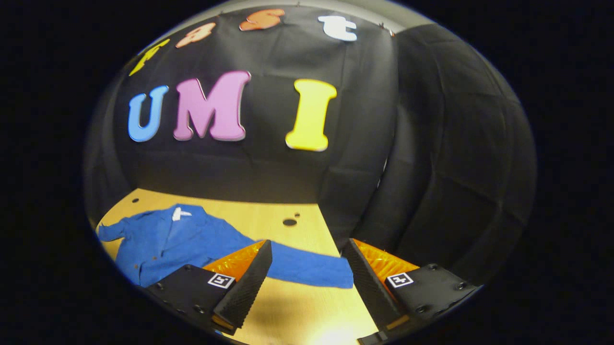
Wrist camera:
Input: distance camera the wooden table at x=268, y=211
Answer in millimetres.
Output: 606
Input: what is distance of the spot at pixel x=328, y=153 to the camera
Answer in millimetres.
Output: 619
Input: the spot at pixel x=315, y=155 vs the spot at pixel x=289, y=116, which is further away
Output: spot at pixel x=315, y=155
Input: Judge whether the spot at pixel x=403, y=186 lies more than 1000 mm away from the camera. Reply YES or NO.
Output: NO
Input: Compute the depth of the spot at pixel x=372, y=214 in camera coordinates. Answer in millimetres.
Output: 734
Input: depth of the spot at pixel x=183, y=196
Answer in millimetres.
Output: 592
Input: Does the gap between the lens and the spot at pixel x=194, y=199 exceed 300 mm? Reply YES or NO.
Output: YES
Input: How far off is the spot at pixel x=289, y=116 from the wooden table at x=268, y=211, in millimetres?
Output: 432
